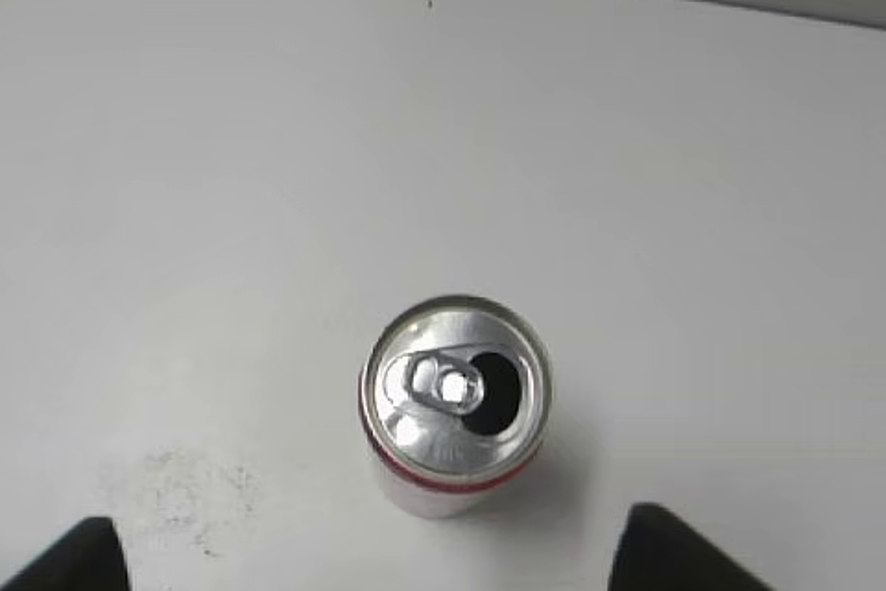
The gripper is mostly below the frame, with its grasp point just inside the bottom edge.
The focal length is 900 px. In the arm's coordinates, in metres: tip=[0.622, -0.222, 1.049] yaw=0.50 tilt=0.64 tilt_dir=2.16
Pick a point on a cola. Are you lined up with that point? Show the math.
Cola: at (456, 403)
Where the gripper would land, going straight down: (402, 587)
Offset right in the image ≈ 0.017 m
Offset up in the image ≈ 0.050 m
Image right, in the arm's axes = (cos(yaw), sin(yaw)) = (cos(0.50), sin(0.50)) = (0.878, 0.479)
Image up, in the arm's axes = (-sin(yaw), cos(yaw)) = (-0.479, 0.878)
Move = offset right * image right + offset up * image up = 0.017 * (0.878, 0.479) + 0.050 * (-0.479, 0.878) = (-0.009, 0.052) m
Goal = tip + move = (0.622, -0.222) + (-0.009, 0.052) = (0.613, -0.170) m
Distance to move = sqrt((-0.009)^2 + 0.052^2) = 0.053 m
Lined up (within 0.02 m)? 0.053 >= 0.02, so no
